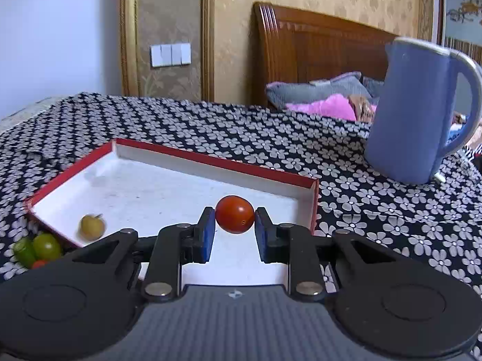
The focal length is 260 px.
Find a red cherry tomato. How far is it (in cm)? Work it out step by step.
Location: (234, 214)
Opposite edges: (226, 231), (243, 198)
Size in the image = √((243 − 226)² + (231 − 198)²) = 37 px
Physical size ≈ 1.9 cm
Depth = focal length × physical size ÷ size in the image = 260 × 1.9 ÷ 37 = 13.4 cm
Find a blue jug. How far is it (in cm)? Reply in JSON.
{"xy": [418, 115], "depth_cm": 32.0}
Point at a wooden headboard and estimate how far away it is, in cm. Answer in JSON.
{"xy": [312, 58], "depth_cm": 126.8}
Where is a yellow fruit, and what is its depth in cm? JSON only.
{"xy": [91, 227], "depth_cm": 23.2}
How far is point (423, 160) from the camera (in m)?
0.335
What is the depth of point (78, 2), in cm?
78.3
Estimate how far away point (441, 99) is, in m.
0.293
